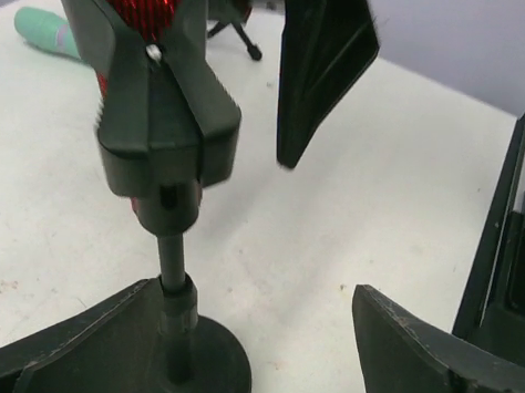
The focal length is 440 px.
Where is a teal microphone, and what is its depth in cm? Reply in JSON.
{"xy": [43, 29], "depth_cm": 52.7}
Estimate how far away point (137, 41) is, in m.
0.117
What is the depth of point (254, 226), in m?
0.438
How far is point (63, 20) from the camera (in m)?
0.534
